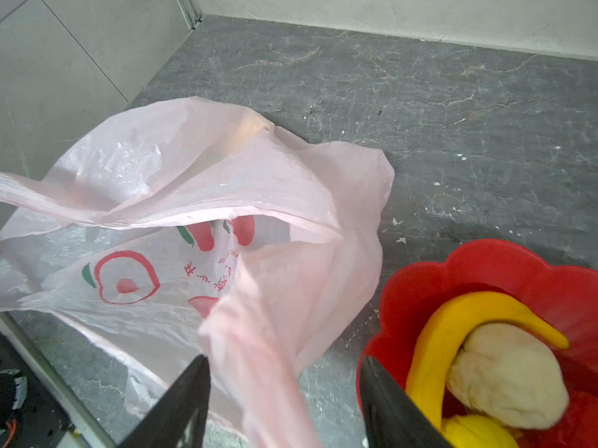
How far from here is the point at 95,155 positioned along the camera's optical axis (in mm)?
238

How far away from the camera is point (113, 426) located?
11.20 inches

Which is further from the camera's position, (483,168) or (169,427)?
(483,168)

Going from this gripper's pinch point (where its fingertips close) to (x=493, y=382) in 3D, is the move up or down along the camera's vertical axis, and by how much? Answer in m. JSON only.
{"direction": "down", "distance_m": 0.065}

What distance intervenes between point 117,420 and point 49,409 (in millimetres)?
95

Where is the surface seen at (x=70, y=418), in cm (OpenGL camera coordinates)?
(-28.3, -22.6, -29.5)

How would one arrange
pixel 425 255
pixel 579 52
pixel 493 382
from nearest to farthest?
pixel 493 382
pixel 425 255
pixel 579 52

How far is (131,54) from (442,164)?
70.8cm

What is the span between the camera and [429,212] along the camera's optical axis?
32.8 centimetres

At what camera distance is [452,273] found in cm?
26.0

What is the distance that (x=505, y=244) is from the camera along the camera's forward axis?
251 mm

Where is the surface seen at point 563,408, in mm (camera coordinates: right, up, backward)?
(194, -127, -196)

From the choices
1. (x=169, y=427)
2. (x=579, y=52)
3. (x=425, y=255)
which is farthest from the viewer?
(x=579, y=52)

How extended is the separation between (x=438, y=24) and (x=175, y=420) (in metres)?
0.60

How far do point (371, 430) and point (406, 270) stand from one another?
0.19 metres

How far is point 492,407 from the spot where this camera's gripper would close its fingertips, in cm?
20.6

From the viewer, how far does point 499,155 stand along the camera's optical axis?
0.34 m

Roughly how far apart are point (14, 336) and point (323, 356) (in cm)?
45.8

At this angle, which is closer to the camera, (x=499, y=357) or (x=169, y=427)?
(x=169, y=427)

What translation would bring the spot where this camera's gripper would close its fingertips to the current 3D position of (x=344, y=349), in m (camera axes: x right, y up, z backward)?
(0.055, -0.080, -0.187)

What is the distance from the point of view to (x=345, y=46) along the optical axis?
48.3 centimetres

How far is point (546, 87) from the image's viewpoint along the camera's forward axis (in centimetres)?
37.4

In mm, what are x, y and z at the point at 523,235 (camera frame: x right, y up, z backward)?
(256, -13, -301)

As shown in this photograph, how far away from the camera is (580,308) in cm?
23.9

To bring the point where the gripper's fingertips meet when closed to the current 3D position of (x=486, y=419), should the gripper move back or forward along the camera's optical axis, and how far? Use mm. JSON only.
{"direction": "forward", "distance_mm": 113}

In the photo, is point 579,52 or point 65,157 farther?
point 579,52

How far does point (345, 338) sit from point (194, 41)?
676 mm
